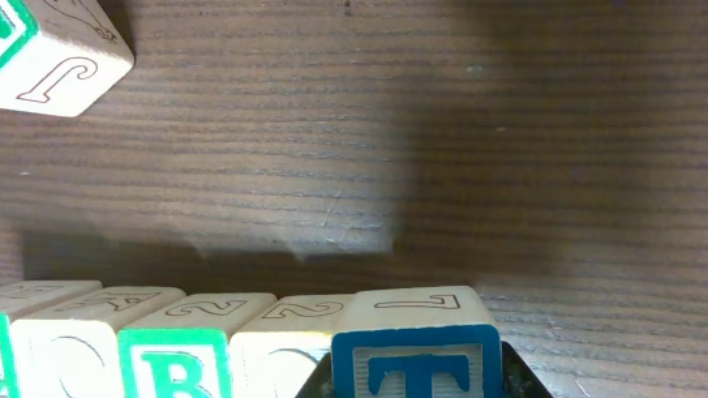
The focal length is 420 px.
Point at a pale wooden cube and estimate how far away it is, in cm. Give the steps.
Position in the image: (417, 366)
Endpoints: (333, 381), (501, 377)
Size in pixels = √((501 - 333)² + (381 - 377)²) = 168 px
Physical size ≈ 3.1 cm
Depth = focal length × physical size / size in pixels = 420 × 3.1 / 168 = 7.8 cm
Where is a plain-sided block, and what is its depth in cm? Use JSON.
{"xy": [64, 334], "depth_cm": 10.7}
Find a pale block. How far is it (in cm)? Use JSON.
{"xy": [278, 347], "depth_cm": 10.0}
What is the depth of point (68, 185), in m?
0.134
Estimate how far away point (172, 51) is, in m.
0.123
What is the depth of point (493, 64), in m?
0.113
